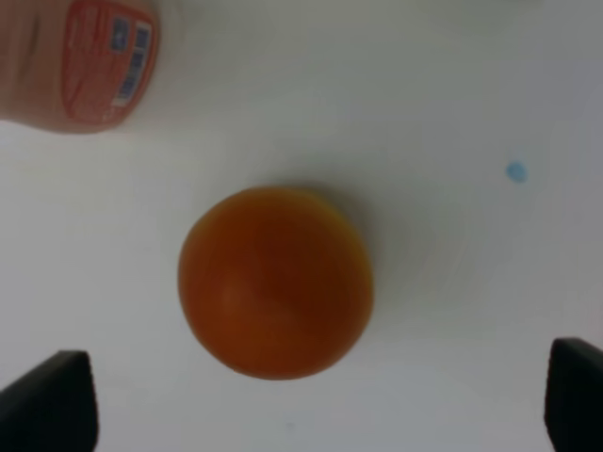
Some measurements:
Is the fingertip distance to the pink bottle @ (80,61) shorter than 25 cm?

Yes

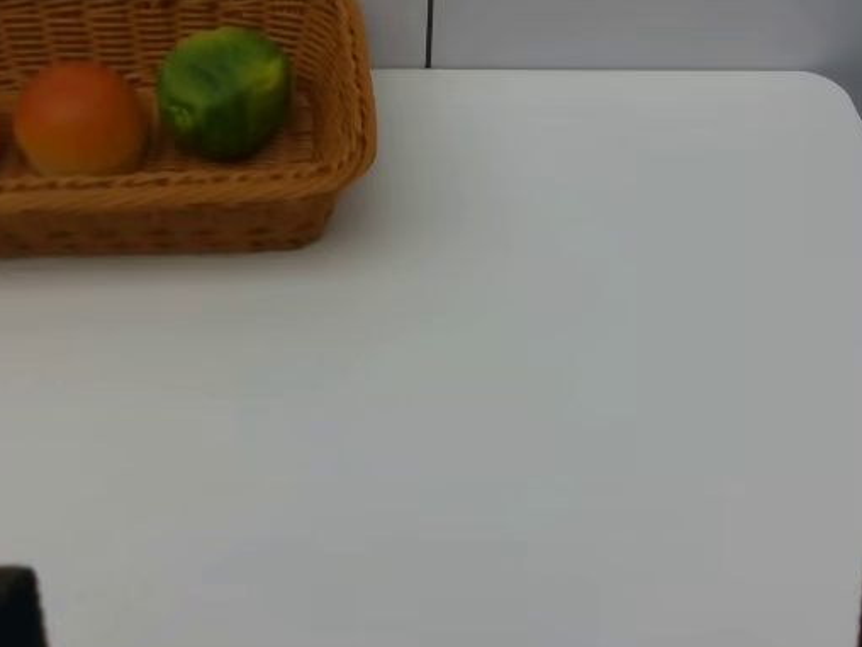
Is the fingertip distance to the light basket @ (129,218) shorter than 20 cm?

No

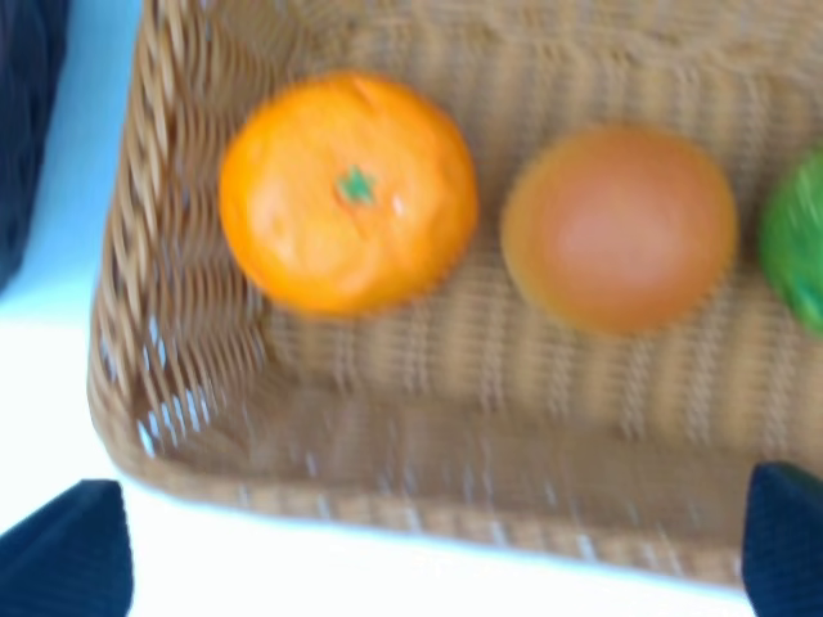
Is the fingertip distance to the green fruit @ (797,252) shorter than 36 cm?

Yes

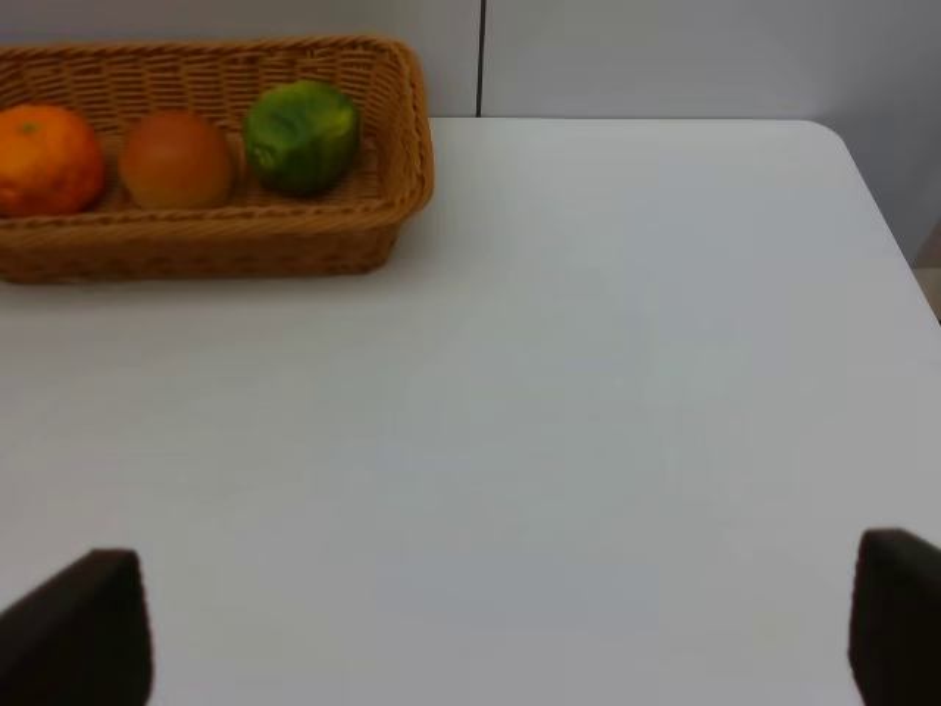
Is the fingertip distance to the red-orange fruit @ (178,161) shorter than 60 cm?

Yes

